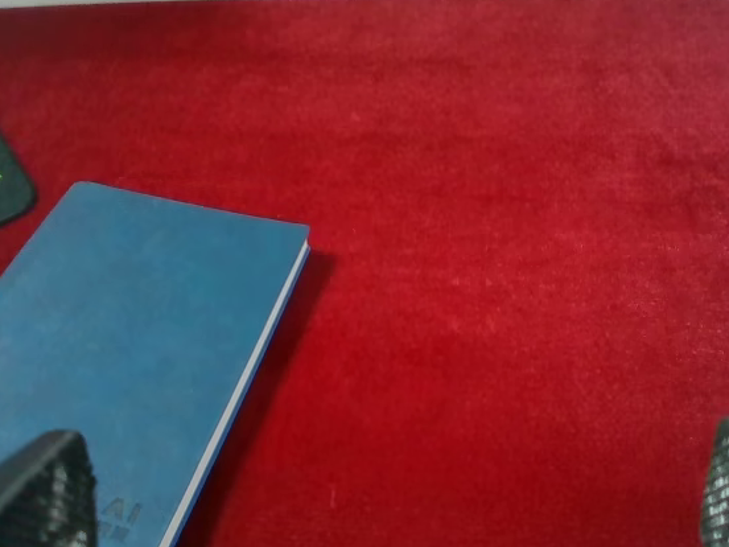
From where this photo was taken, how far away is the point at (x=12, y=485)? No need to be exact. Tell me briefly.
Looks like 104 millimeters.
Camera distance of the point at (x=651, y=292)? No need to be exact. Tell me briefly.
Maybe 455 millimeters.
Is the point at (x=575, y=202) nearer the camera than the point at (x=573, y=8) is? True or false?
true
